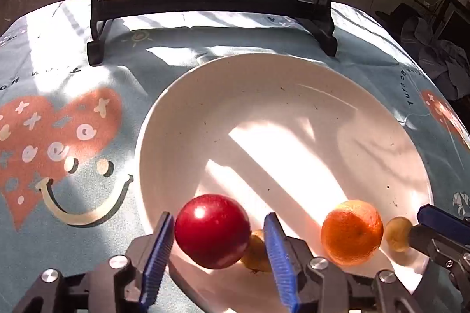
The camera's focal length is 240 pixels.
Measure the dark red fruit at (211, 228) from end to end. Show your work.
Real size ≈ 3.6 cm
Endpoints: (185, 204), (242, 256)
Size in pixels = √((242 − 185)² + (256 − 204)²) = 77 px
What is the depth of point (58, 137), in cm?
17.7
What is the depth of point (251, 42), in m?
0.30
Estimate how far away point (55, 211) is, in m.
0.14
